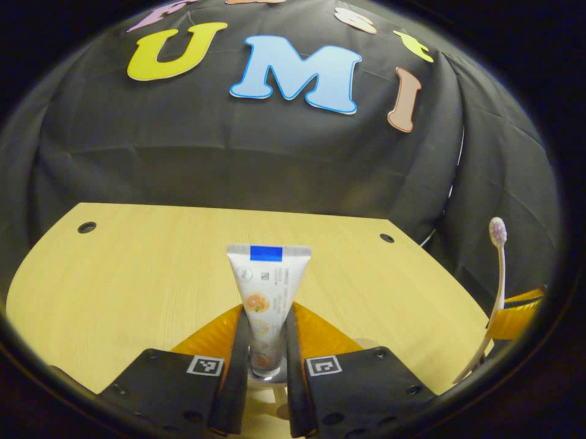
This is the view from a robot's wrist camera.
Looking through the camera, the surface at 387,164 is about 60.9 centimetres away.
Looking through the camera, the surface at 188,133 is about 45.4 centimetres away.
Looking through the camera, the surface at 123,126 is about 36.4 centimetres away.
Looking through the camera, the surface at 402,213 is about 69.1 centimetres away.
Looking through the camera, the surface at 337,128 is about 53.8 centimetres away.
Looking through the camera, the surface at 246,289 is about 10.1 centimetres away.
